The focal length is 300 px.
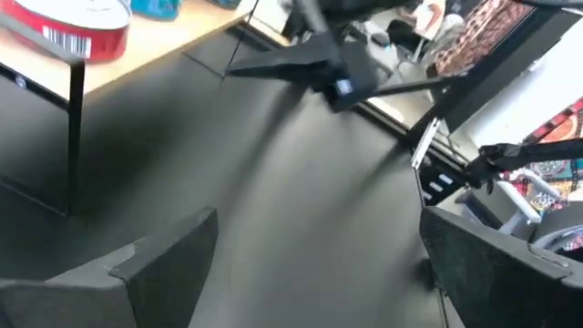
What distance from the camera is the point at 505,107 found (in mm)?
3999

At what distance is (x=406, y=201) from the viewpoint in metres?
0.668

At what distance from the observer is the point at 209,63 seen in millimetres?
636

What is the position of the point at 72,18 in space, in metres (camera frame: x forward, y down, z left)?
(0.214, -0.109, 0.162)

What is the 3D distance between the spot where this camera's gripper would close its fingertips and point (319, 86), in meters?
0.156

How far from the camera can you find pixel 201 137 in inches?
18.65

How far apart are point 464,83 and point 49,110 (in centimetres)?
86.9

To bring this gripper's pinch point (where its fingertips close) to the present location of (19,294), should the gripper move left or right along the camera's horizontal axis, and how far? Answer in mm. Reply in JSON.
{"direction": "left", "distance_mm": 45}

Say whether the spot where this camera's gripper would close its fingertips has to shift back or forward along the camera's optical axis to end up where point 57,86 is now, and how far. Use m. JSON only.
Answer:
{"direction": "forward", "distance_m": 0.099}

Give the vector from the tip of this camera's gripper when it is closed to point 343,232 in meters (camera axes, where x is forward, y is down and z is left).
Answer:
(0.382, 0.090, -0.073)

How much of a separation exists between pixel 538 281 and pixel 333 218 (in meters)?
0.448

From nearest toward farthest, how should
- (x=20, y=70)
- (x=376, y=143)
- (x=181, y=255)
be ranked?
(x=181, y=255)
(x=20, y=70)
(x=376, y=143)

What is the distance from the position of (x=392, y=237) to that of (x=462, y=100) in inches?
19.16

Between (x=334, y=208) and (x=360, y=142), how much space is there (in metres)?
0.278

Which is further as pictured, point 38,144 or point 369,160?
point 369,160

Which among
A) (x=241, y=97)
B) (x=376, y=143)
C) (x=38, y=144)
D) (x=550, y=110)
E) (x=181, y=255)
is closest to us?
(x=181, y=255)

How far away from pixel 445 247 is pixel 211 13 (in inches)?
17.73

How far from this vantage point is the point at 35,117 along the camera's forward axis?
0.346m

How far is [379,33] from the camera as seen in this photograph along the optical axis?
1319mm

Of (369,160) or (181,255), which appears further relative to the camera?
(369,160)

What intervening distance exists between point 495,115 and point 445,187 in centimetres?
397.2

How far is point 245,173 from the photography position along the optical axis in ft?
1.538

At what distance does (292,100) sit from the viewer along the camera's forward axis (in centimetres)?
71.0

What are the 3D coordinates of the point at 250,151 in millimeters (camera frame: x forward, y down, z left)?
(511, -26, 75)

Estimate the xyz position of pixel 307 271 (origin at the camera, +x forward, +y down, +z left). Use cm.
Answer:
(39.9, 14.2, -1.8)

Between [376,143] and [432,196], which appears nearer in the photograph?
[376,143]

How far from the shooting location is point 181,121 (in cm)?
47.3
